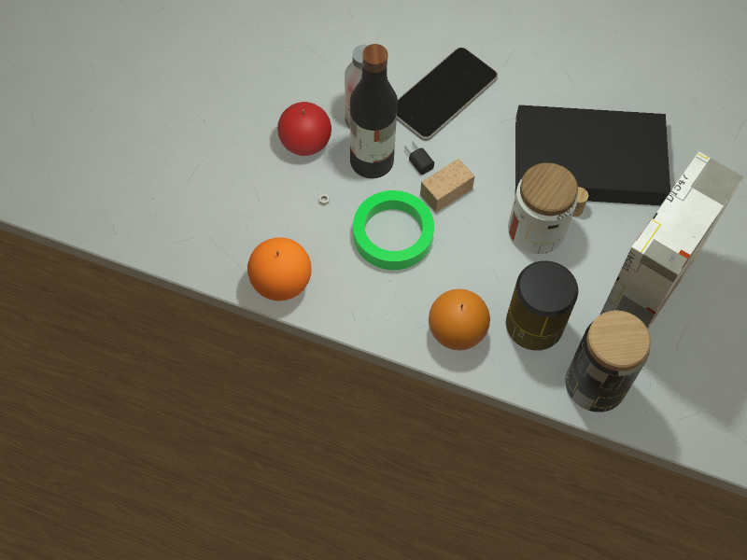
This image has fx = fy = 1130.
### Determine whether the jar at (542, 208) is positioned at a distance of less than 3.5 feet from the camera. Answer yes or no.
No

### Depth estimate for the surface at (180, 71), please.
Estimated at 5.3 feet.

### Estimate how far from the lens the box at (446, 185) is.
Somewhere near 4.9 feet.

